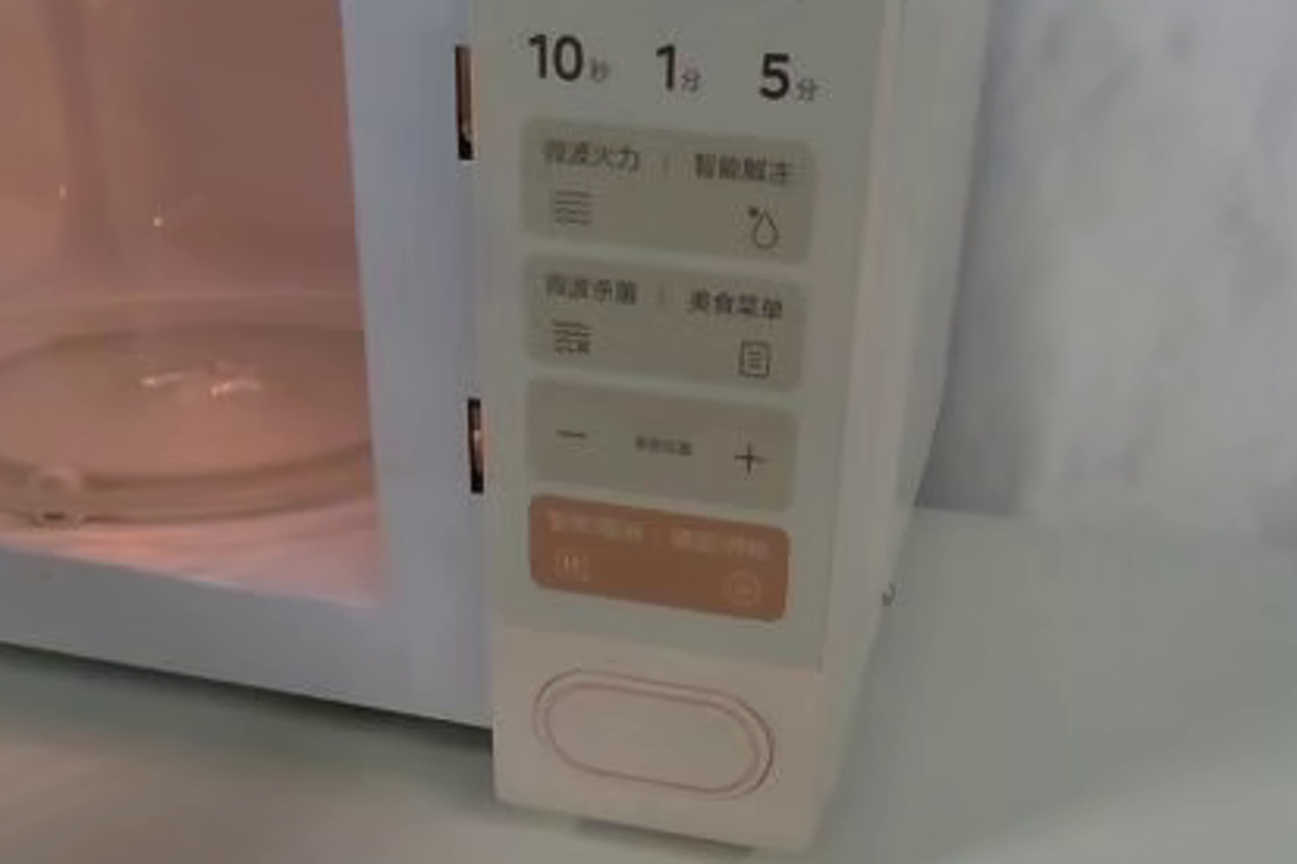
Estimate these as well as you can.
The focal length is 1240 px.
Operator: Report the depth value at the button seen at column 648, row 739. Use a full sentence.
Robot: Relative to the camera, the button seen at column 648, row 739 sits at a depth of 0.293 m.
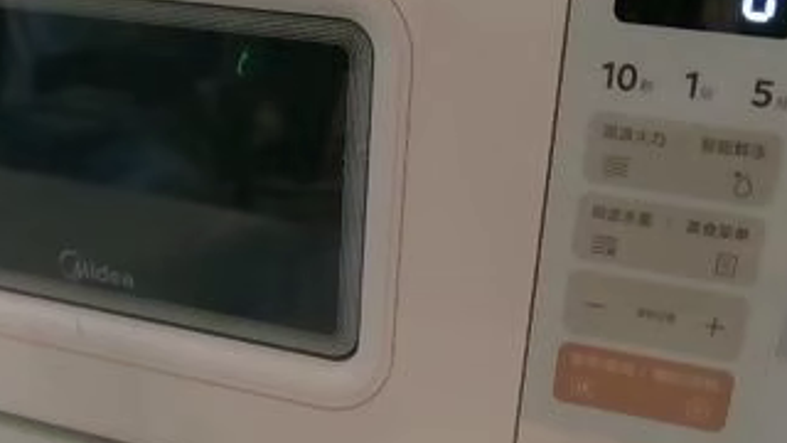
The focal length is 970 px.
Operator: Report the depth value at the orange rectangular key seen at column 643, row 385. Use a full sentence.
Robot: Relative to the camera, the orange rectangular key seen at column 643, row 385 sits at a depth of 0.329 m.
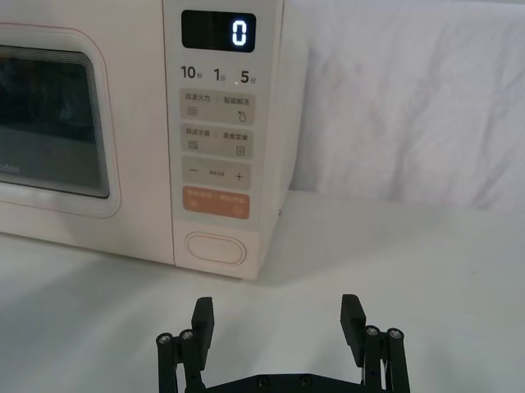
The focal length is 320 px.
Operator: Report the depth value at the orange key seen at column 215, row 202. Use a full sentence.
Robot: Relative to the camera, the orange key seen at column 215, row 202 sits at a depth of 0.272 m.
